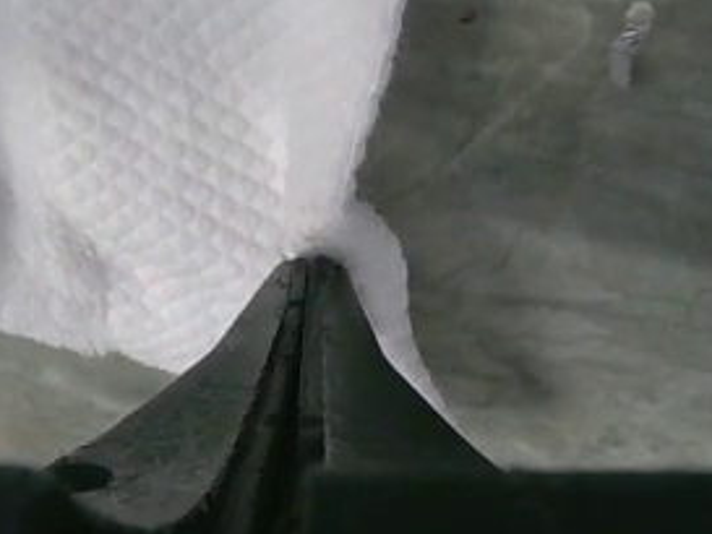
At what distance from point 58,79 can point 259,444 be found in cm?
9.1

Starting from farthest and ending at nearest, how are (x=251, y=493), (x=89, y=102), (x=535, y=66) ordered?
(x=89, y=102), (x=535, y=66), (x=251, y=493)

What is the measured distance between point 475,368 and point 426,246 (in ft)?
0.100

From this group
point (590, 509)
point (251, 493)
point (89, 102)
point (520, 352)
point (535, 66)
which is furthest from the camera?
point (520, 352)

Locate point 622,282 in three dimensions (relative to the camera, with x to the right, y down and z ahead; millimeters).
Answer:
(40, 2, 157)

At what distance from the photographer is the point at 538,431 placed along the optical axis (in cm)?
19.4

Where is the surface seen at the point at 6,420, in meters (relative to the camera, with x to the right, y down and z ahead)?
(-0.098, 0.043, 0.293)

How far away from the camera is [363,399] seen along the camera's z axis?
9.6 cm

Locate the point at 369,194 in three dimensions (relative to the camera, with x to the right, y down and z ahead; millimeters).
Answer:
(2, -12, 165)

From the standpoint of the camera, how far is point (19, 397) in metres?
0.279

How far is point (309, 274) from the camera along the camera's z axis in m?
0.140

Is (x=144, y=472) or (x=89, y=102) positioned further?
(x=89, y=102)

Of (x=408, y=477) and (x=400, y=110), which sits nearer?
(x=408, y=477)

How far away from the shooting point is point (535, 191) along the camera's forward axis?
0.494 feet

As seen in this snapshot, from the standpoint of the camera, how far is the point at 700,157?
0.442 ft

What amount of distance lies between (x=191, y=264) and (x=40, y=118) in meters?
0.034

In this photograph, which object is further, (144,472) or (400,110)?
(400,110)

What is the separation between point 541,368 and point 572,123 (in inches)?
2.18

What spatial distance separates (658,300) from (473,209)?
0.031 m

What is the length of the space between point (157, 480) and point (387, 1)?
7.4 cm

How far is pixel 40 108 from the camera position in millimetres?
162

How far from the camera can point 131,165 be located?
0.163 meters

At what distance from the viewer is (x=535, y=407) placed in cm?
18.9
